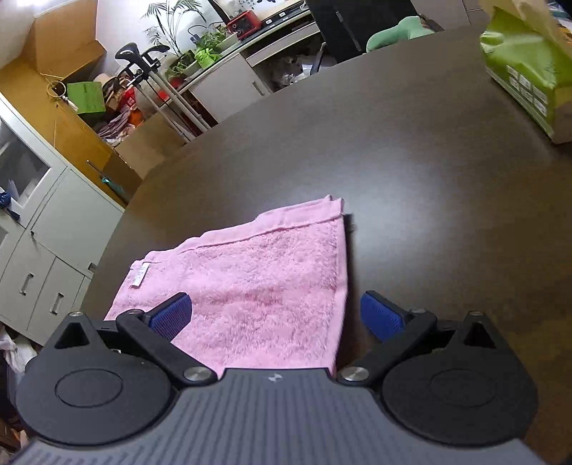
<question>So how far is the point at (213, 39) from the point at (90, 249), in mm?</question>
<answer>Approximately 1439 mm</answer>
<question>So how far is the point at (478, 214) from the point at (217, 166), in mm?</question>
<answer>Approximately 374 mm</answer>
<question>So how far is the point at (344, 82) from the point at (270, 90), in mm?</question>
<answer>Approximately 1280 mm</answer>
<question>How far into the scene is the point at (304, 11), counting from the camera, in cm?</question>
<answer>Approximately 104.5 cm</answer>
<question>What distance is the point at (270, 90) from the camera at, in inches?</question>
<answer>Approximately 57.0 in</answer>
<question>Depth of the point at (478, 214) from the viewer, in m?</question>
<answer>Approximately 0.143 m</answer>
